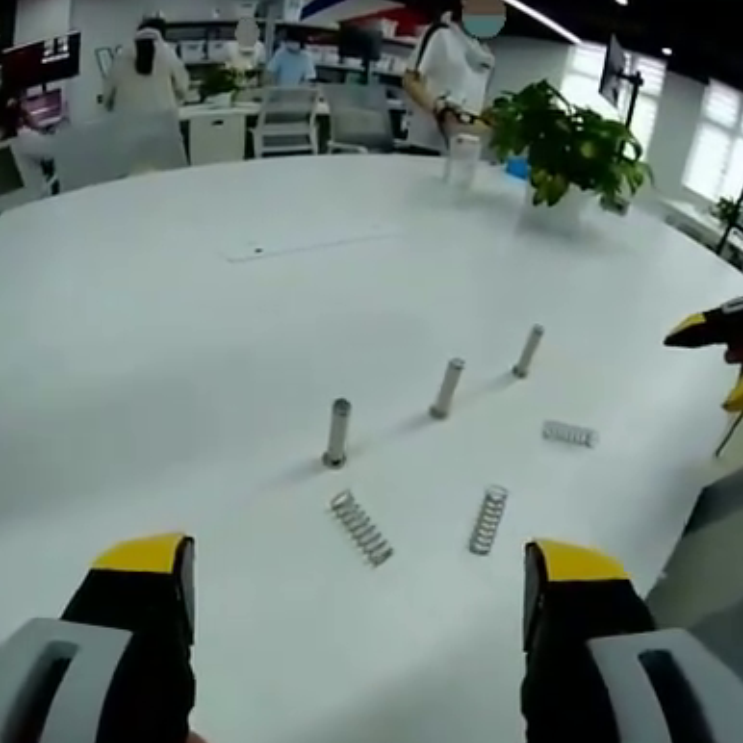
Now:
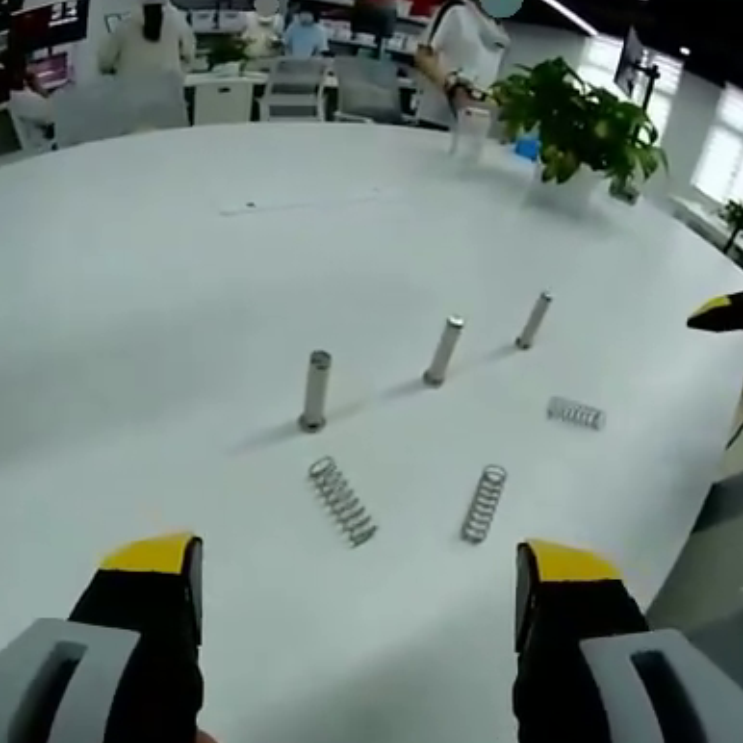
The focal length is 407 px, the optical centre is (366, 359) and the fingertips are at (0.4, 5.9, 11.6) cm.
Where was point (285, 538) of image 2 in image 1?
[313, 563]
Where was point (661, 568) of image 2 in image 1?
[652, 571]
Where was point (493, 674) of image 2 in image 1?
[500, 685]
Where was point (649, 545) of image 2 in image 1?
[640, 551]
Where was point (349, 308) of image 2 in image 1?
[357, 351]
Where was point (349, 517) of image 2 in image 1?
[368, 541]
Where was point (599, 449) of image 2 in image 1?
[592, 465]
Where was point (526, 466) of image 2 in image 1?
[525, 485]
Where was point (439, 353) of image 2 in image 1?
[443, 390]
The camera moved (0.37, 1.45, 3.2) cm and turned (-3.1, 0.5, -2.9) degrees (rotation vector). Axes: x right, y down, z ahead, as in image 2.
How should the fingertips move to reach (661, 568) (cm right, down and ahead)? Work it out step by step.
Same point in image 1: (652, 571)
Lens distortion: too large to triangulate
Depth ≈ 20.1 cm
Right of the camera ≈ 20.6 cm
Down from the camera ≈ 14.6 cm
Offset = (right, down, depth) - fingertips = (20.6, 14.6, 20.1) - (0.4, 5.9, 11.6) = (20.2, 8.7, 8.5) cm
Between the fingers? no
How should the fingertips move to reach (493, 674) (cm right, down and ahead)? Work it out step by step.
Same point in image 1: (500, 685)
Lens distortion: too large to triangulate
Depth ≈ 15.1 cm
Right of the camera ≈ 6.4 cm
Down from the camera ≈ 15.7 cm
Offset = (right, down, depth) - fingertips = (6.4, 15.7, 15.1) - (0.4, 5.9, 11.6) = (6.0, 9.8, 3.5) cm
Between the fingers? no
